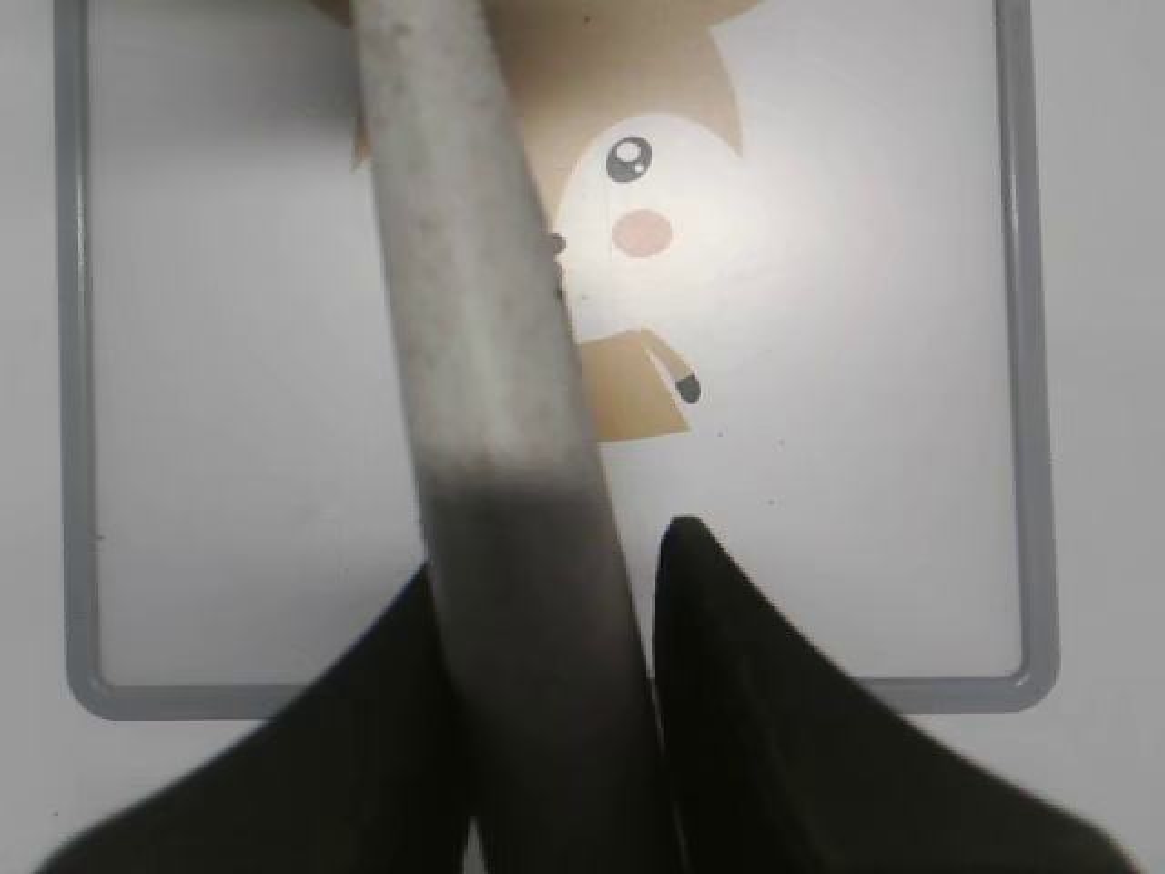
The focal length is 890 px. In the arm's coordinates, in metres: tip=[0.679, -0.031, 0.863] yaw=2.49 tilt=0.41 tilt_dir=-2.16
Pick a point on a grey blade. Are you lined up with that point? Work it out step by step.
Grey blade: at (490, 401)
Spot straight below the gripper: (577, 590)
Error right in the image ≈ -0.008 m
Error up in the image ≈ 0.025 m
Image right, in the arm's axes = (cos(yaw), sin(yaw)) = (cos(2.49), sin(2.49)) = (-0.795, 0.606)
Image up, in the arm's axes = (-sin(yaw), cos(yaw)) = (-0.606, -0.795)
Move = error right × image right + error up × image up = -0.008 × (-0.795, 0.606) + 0.025 × (-0.606, -0.795) = (-0.009, -0.025) m
Goal = tip + move = (0.679, -0.031) + (-0.009, -0.025) = (0.670, -0.056) m
Distance to move = √((-0.009)² + (-0.025)²) = 0.027 m
Lined up (within 0.02 m)? 0.027 ≥ 0.02, so no
